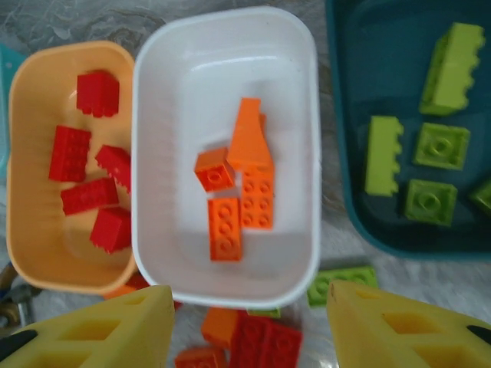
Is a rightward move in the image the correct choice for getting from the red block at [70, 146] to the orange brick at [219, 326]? Yes.
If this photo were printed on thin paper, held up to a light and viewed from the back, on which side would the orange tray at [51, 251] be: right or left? Right.
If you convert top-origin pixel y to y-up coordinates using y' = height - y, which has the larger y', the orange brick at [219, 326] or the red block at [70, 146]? The red block.
